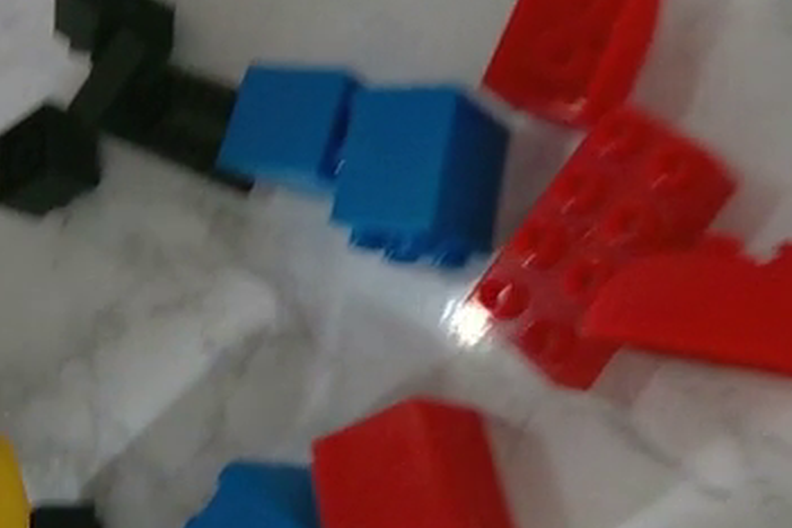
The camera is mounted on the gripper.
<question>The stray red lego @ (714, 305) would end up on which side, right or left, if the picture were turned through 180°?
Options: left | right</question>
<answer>left</answer>
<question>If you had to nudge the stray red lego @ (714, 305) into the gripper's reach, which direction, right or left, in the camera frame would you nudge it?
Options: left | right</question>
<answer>left</answer>
